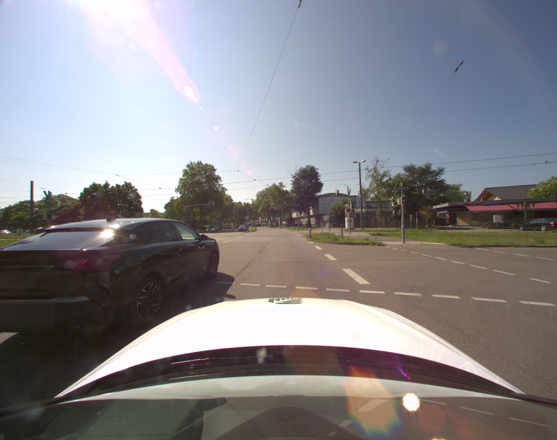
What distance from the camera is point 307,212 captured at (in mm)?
58412

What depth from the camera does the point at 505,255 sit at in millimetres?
8368

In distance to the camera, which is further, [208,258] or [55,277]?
[208,258]

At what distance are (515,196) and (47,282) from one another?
54166mm

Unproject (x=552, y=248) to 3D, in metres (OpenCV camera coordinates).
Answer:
(12.46, 1.35, 9.61)

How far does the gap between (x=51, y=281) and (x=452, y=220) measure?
47.7 meters

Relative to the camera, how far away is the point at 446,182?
59.3 meters

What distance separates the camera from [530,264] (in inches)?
271

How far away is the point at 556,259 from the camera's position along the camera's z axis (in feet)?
24.6

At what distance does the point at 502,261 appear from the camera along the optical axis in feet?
24.5

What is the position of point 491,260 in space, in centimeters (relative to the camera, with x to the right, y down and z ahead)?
(764, 151, 762)

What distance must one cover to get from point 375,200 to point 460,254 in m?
33.6

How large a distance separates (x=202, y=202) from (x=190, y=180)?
6.93 meters

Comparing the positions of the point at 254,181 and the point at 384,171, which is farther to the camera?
the point at 384,171

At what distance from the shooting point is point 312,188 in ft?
189

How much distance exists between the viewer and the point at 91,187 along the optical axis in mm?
46540

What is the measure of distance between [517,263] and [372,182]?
3697 centimetres

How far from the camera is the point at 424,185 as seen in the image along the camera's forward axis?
64.5m

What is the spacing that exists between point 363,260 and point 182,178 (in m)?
53.6

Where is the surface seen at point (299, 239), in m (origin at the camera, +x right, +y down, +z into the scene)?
(1.52, 1.79, 18.30)

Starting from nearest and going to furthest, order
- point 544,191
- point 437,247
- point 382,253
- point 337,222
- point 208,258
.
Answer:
point 208,258 < point 382,253 < point 437,247 < point 544,191 < point 337,222

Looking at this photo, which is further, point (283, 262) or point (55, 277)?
point (283, 262)

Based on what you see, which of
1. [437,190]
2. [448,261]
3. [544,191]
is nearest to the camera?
[448,261]
